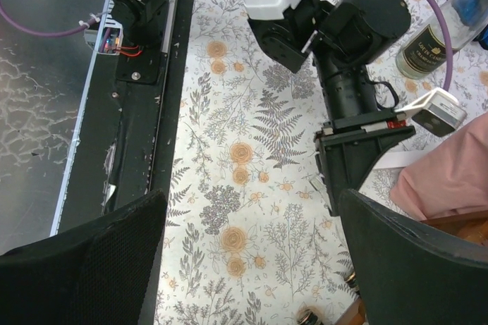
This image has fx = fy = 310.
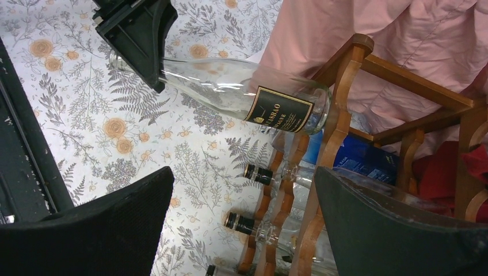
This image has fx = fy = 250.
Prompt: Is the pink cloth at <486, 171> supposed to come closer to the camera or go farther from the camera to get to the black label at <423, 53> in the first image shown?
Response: farther

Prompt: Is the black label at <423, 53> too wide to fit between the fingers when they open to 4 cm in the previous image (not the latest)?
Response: Yep.

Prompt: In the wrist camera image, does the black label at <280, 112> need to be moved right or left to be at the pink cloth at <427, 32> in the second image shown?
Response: right

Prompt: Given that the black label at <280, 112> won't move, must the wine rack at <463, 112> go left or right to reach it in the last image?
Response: left

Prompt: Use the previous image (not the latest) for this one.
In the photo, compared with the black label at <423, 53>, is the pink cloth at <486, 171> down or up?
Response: down

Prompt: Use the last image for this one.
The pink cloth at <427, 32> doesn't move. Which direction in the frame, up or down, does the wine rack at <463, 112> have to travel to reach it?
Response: up

